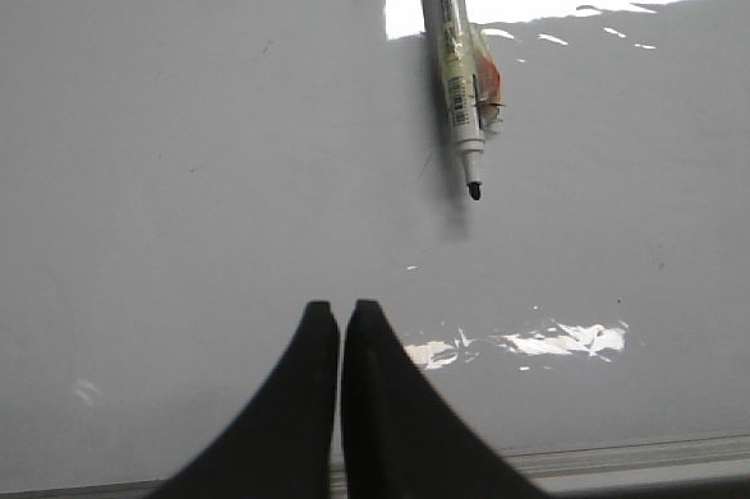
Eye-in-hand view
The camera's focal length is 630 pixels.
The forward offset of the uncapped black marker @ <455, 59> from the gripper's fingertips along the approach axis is 0.192 m.
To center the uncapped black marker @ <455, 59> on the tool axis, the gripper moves 0.055 m to the right and 0.017 m up.
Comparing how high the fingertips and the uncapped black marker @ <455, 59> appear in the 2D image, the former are lower.
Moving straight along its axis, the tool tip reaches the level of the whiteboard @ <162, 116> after 0.206 m.
